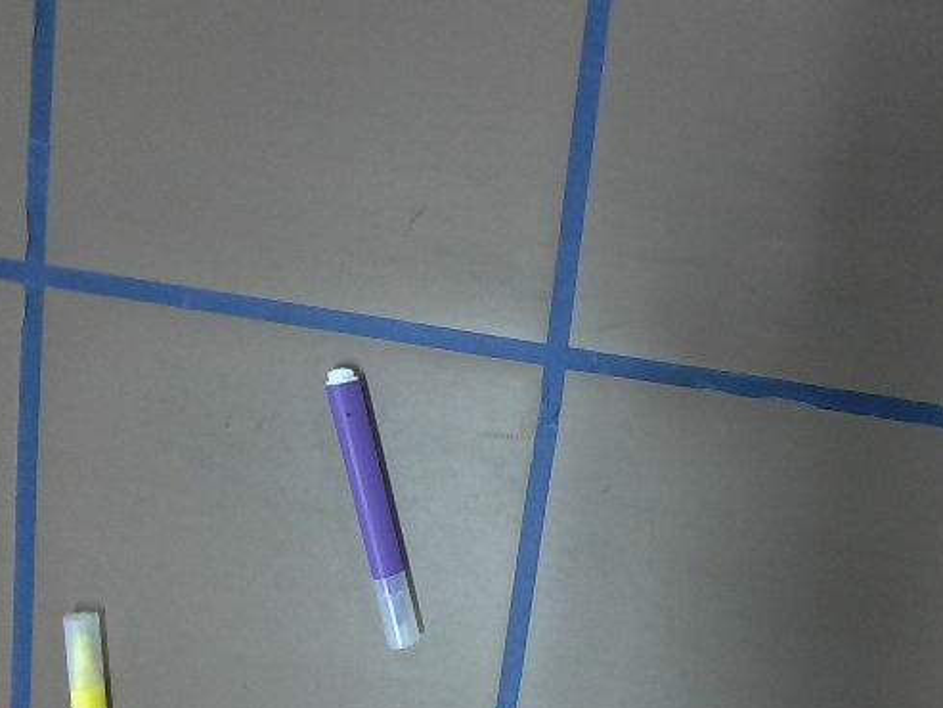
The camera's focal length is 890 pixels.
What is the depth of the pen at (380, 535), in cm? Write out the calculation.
Actual span ≈ 13.5 cm
Edges: (340, 369), (407, 646)
Apparent span = √((407 - 340)² + (646 - 369)²) = 285 px
Depth = focal length · actual span / apparent span = 890 · 13.5 / 285 = 42.2 cm
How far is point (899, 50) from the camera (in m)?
0.376
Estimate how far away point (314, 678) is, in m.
0.439
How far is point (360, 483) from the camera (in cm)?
40.8
